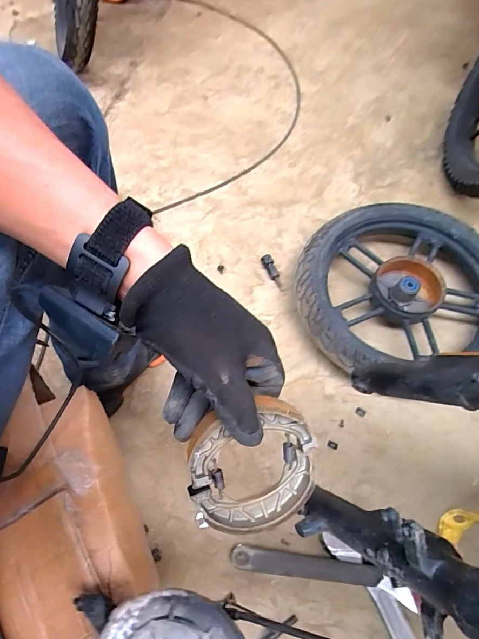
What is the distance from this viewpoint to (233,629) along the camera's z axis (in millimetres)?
261

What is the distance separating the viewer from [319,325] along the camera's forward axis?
69.0 centimetres

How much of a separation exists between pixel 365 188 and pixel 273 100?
36.0 centimetres

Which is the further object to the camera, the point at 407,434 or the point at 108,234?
the point at 407,434

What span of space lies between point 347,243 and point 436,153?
1.318ft

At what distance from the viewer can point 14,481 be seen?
1.300ft

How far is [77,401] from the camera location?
18.20 inches

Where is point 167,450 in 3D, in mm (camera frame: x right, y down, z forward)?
(-121, 221, 613)

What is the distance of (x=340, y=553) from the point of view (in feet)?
1.792

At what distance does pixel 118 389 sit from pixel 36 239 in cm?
39.7

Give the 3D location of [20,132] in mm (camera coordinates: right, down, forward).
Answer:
(-127, -104, 231)

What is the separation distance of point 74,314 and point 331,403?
1.746 ft

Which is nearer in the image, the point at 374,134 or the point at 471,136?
the point at 471,136

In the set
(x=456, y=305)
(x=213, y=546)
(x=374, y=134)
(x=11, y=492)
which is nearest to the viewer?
(x=11, y=492)

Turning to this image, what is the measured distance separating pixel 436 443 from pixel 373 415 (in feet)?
0.351

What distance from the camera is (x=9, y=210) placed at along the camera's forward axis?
0.227 m

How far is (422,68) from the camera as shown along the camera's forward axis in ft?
3.844

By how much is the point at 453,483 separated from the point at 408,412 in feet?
0.430

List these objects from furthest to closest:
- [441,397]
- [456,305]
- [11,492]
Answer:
[456,305]
[11,492]
[441,397]

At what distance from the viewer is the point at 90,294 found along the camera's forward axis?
0.828 ft

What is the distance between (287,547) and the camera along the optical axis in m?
0.559

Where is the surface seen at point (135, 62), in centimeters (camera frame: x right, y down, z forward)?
(-29.5, -68.1, 116.2)

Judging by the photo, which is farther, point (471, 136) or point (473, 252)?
point (471, 136)
